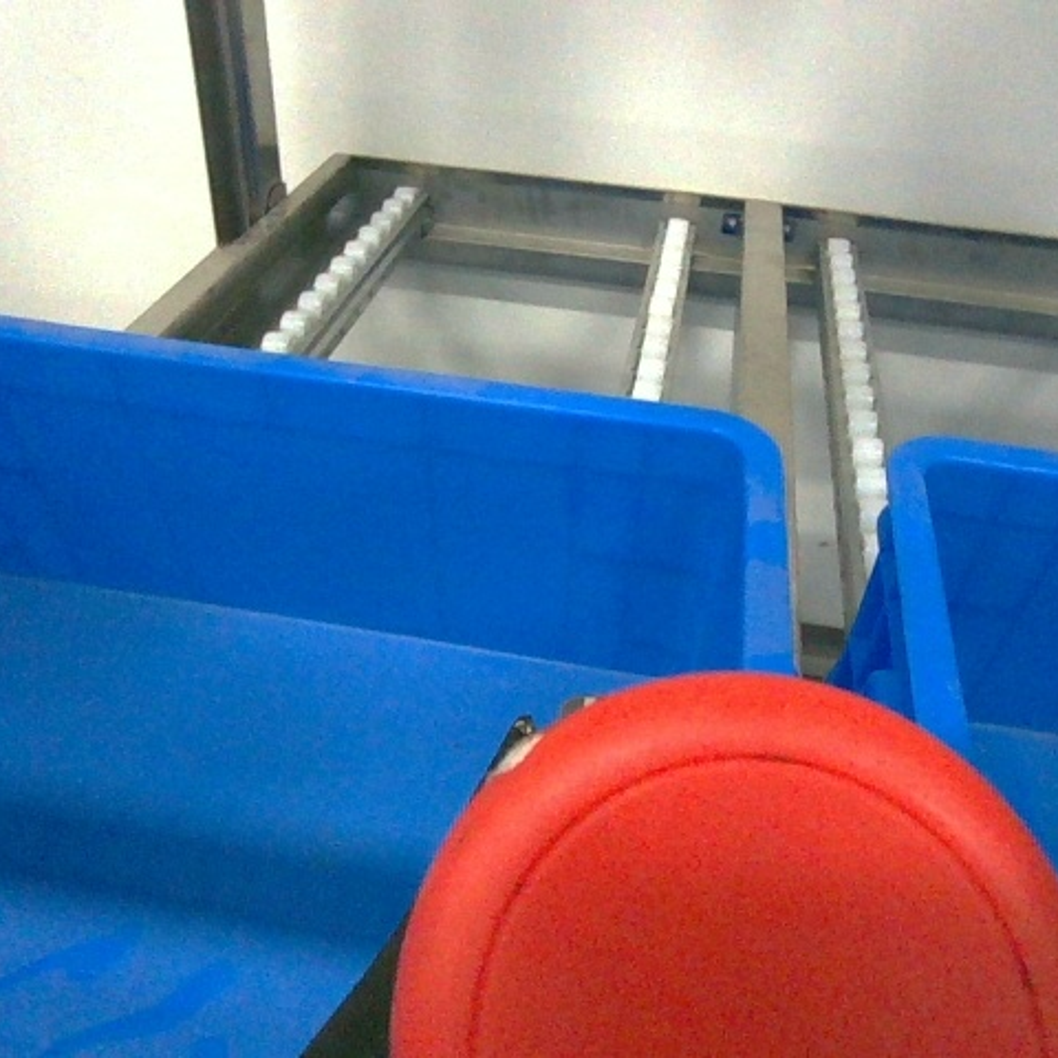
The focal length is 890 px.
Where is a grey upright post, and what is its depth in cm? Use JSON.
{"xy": [234, 111], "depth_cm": 77.9}
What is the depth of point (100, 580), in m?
0.475
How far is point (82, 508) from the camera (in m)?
0.442
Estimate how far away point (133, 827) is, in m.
0.388
